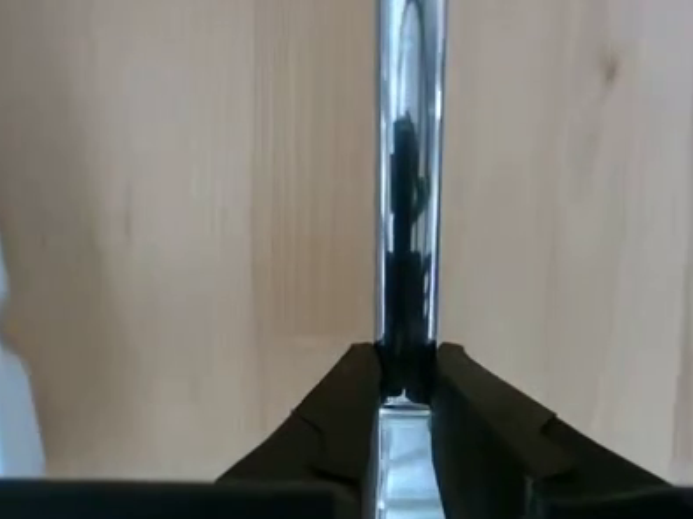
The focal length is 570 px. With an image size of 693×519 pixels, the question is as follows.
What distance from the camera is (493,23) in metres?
0.176

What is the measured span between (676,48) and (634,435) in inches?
4.98

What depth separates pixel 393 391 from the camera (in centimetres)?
10.4

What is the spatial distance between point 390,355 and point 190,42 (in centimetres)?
11.4

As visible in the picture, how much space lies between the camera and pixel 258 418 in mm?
172

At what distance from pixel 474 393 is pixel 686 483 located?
0.542 feet

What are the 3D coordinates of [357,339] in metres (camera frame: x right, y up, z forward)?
(0.003, -0.025, 0.175)

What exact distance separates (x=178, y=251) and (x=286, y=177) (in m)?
0.039

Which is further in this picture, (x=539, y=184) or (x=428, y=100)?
(x=539, y=184)

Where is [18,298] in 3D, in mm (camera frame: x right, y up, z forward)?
(-95, -11, 161)

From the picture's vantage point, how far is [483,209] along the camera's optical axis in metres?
0.178

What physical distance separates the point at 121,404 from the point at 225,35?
11.3cm

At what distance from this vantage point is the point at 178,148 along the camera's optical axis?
0.165 meters

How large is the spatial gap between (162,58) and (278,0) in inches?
1.48

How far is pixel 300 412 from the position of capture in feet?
0.250

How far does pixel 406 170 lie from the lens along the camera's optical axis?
0.100 m

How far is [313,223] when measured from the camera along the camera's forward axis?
171 millimetres

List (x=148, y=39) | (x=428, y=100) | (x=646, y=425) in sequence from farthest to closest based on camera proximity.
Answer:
(x=646, y=425)
(x=148, y=39)
(x=428, y=100)

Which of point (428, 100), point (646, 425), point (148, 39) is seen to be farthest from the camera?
point (646, 425)

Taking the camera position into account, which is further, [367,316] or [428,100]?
[367,316]

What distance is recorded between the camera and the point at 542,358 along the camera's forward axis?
0.183 m

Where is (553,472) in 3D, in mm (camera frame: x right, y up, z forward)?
(22, -23, 60)
